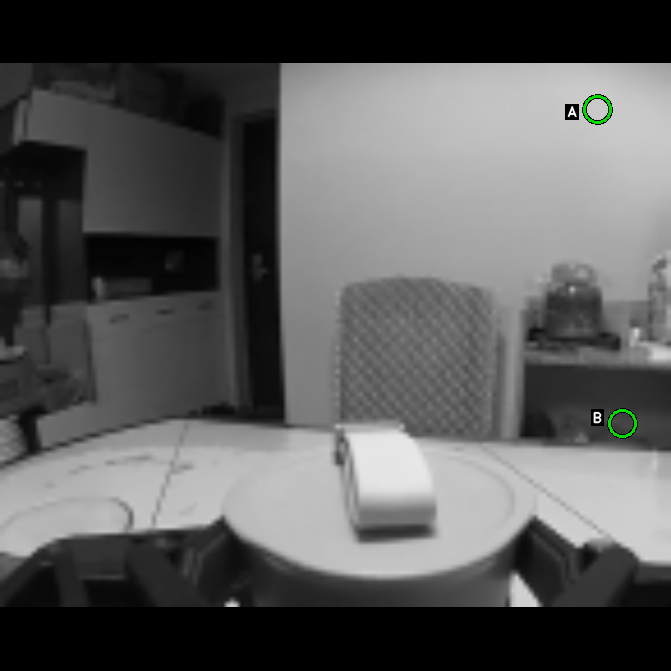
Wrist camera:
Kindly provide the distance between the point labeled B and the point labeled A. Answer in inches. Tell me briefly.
Approximately 34.0 inches.
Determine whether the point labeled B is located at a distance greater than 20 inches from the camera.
Yes
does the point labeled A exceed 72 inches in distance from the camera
No
